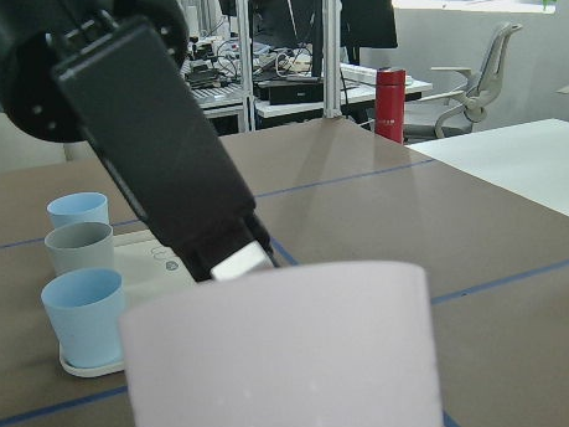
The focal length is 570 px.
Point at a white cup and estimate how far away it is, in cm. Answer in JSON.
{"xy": [77, 246], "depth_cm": 68.5}
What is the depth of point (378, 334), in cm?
11.6
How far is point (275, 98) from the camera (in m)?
2.07
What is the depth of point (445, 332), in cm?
58.5
